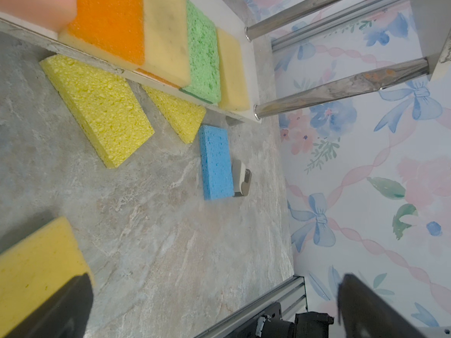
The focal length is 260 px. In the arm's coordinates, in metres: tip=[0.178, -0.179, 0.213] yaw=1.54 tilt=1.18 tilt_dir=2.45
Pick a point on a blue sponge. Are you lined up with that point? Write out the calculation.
Blue sponge: pixel (213, 136)
Where the gripper would land, going straight down: (11, 262)
Offset right in the picture ≈ 0.270 m
Offset up in the picture ≈ 0.178 m
Picture right, in the arm's axes = (cos(yaw), sin(yaw)) = (cos(1.54), sin(1.54)) = (0.031, 1.000)
Picture up, in the arm's axes = (-sin(yaw), cos(yaw)) = (-1.000, 0.031)
Move = offset right × picture right + offset up × picture up = 0.270 × (0.031, 1.000) + 0.178 × (-1.000, 0.031) = (-0.170, 0.276) m
New position = tip + move = (0.178, -0.179) + (-0.170, 0.276) = (0.008, 0.097) m
Distance to move = √((-0.170)² + 0.276²) = 0.324 m
Lined up (within 0.02 m)? 0.324 ≥ 0.02, so no
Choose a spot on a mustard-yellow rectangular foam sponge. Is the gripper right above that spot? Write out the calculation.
Mustard-yellow rectangular foam sponge: pixel (98, 98)
Where the gripper would land, going straight down: (11, 262)
Offset right in the picture ≈ 0.047 m
Offset up in the picture ≈ 0.152 m
Picture right, in the arm's axes = (cos(yaw), sin(yaw)) = (cos(1.54), sin(1.54)) = (0.031, 1.000)
Picture up, in the arm's axes = (-sin(yaw), cos(yaw)) = (-1.000, 0.031)
Move = offset right × picture right + offset up × picture up = 0.047 × (0.031, 1.000) + 0.152 × (-1.000, 0.031) = (-0.151, 0.052) m
New position = tip + move = (0.178, -0.179) + (-0.151, 0.052) = (0.027, -0.127) m
Distance to move = √((-0.151)² + 0.052²) = 0.160 m
Lined up (within 0.02 m)? 0.160 ≥ 0.02, so no
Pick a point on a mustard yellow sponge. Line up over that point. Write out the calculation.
Mustard yellow sponge: pixel (183, 113)
Where the gripper would land, going straight down: (11, 262)
Offset right in the picture ≈ 0.182 m
Offset up in the picture ≈ 0.186 m
Picture right, in the arm's axes = (cos(yaw), sin(yaw)) = (cos(1.54), sin(1.54)) = (0.031, 1.000)
Picture up, in the arm's axes = (-sin(yaw), cos(yaw)) = (-1.000, 0.031)
Move = offset right × picture right + offset up × picture up = 0.182 × (0.031, 1.000) + 0.186 × (-1.000, 0.031) = (-0.180, 0.188) m
New position = tip + move = (0.178, -0.179) + (-0.180, 0.188) = (-0.002, 0.009) m
Distance to move = √((-0.180)² + 0.188²) = 0.260 m
Already lined up (within 0.02 m)? 0.260 ≥ 0.02, so no
